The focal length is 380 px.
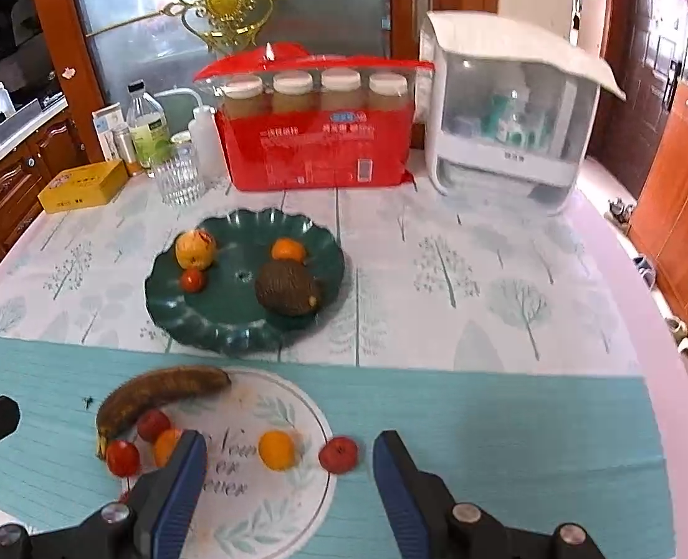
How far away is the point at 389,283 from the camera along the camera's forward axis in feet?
1.51

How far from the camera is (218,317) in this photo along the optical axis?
411 millimetres

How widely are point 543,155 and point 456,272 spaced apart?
247mm

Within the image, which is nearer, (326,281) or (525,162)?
(326,281)

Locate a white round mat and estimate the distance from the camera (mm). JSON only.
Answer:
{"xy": [263, 528], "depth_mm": 258}

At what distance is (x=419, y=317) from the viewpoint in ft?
1.39

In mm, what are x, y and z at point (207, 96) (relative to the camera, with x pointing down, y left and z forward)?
(-349, 236, 615)

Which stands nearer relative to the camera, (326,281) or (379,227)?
(326,281)

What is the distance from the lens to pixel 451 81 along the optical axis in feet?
1.56

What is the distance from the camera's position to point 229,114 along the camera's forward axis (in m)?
0.49

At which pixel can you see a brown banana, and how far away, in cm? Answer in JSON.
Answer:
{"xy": [157, 391], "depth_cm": 31.6}

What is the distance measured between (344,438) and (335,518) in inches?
2.74

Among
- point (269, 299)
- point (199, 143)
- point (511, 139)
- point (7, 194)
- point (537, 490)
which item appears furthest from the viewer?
point (7, 194)

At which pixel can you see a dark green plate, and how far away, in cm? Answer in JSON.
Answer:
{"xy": [226, 328], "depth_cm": 39.7}

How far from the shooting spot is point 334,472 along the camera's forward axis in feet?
0.93

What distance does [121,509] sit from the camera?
0.06m

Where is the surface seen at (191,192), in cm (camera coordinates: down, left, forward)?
(-15.3, 25.0, 59.6)

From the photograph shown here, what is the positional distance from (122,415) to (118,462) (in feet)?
0.16

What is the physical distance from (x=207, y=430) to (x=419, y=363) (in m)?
0.22

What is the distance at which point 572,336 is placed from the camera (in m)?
0.41
